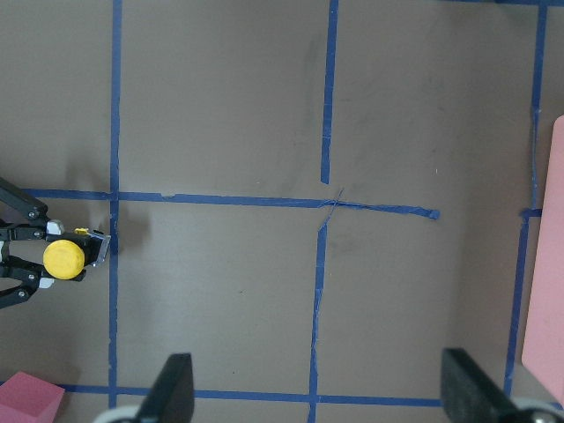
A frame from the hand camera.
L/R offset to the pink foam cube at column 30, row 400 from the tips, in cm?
29.8cm left

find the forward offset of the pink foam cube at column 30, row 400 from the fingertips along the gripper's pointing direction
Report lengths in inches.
10.8in

